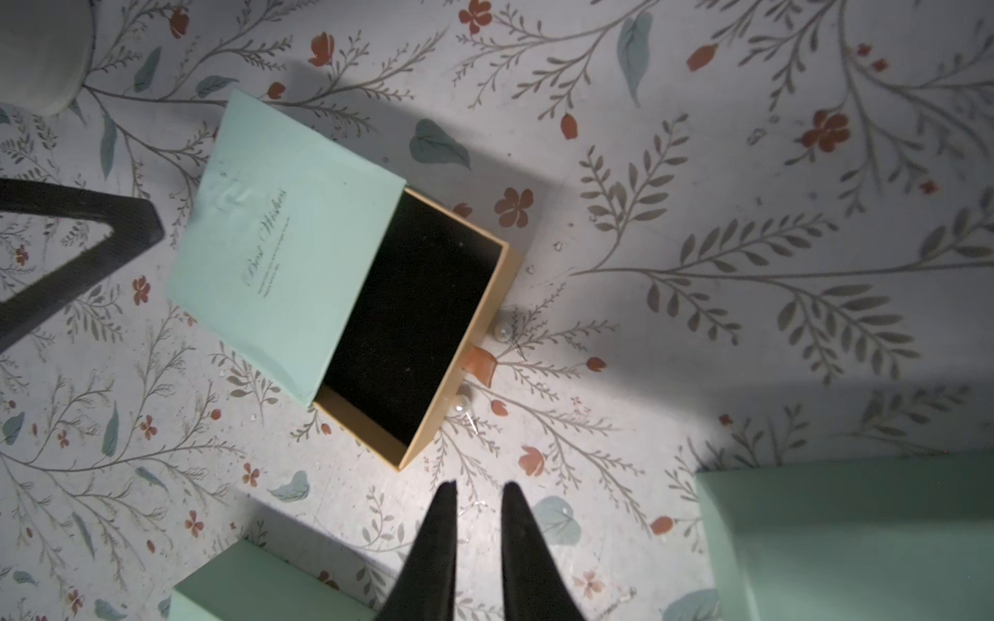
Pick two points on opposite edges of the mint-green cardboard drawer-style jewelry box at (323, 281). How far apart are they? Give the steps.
True span ≈ 9.0 cm
Opposite edges: (271, 378), (385, 169)
Span in pixels = √((385 - 271)² + (378 - 169)²) = 238 px
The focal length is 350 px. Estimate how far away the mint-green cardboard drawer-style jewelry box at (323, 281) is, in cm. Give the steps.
Distance = focal length × true span / span in pixels = 350 × 9.0 / 238 = 13.2 cm
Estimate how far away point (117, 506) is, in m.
0.224
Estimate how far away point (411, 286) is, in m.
0.144
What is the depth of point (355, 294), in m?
0.130
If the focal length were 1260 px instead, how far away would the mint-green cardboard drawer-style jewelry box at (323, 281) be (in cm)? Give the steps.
Distance = focal length × true span / span in pixels = 1260 × 9.0 / 238 = 47.6 cm
